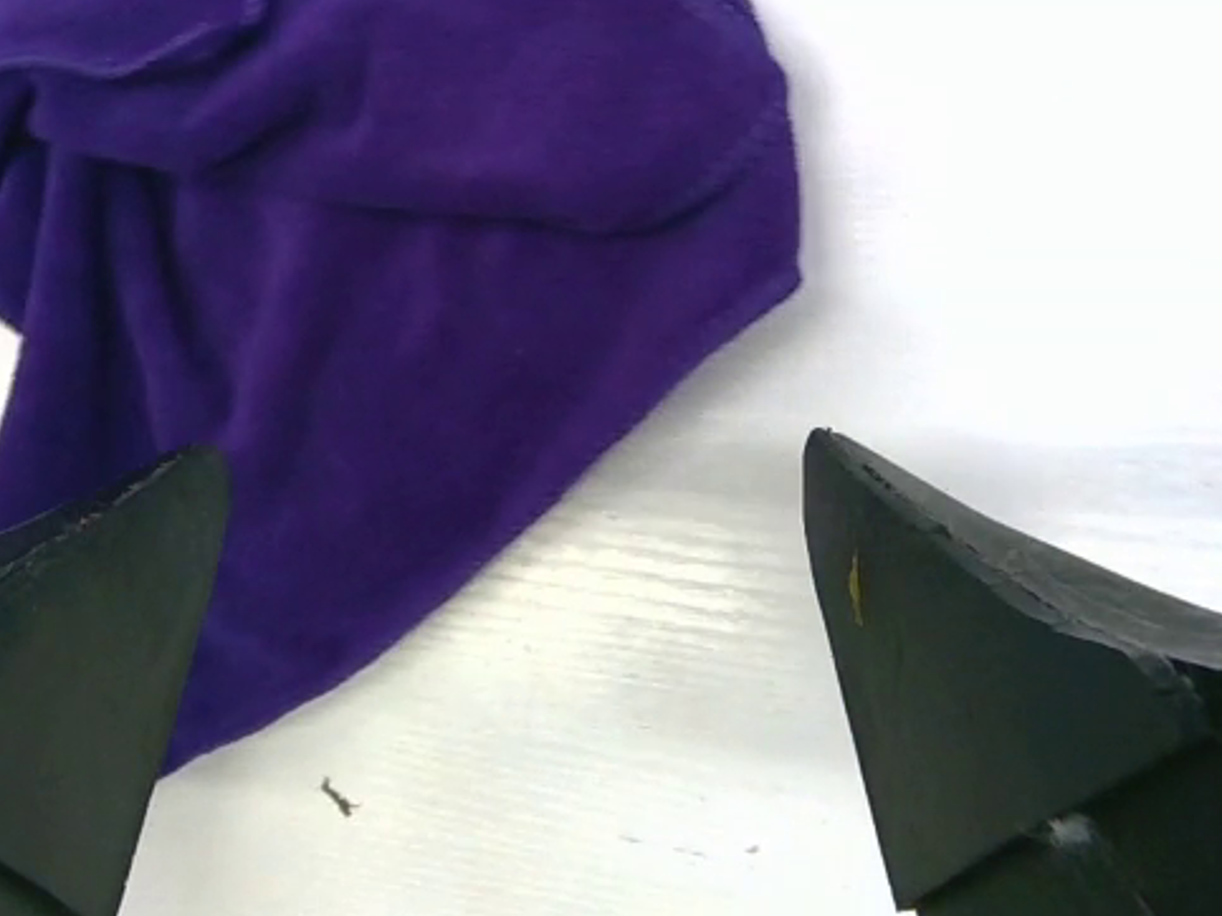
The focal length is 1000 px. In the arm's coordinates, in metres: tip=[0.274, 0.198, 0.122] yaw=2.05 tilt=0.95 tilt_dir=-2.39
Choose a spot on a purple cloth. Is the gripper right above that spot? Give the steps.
Purple cloth: pixel (365, 153)
Spot straight below the gripper: (674, 424)
Offset right in the image ≈ -0.071 m
Offset up in the image ≈ 0.067 m
Image right, in the arm's axes = (cos(yaw), sin(yaw)) = (cos(2.05), sin(2.05)) = (-0.461, 0.887)
Image up, in the arm's axes = (-sin(yaw), cos(yaw)) = (-0.887, -0.461)
Move = offset right × image right + offset up × image up = -0.071 × (-0.461, 0.887) + 0.067 × (-0.887, -0.461) = (-0.027, -0.094) m
New position = tip + move = (0.274, 0.198) + (-0.027, -0.094) = (0.247, 0.104) m
Distance to move = √((-0.027)² + (-0.094)²) = 0.098 m
Lined up (within 0.02 m)? 0.098 ≥ 0.02, so no
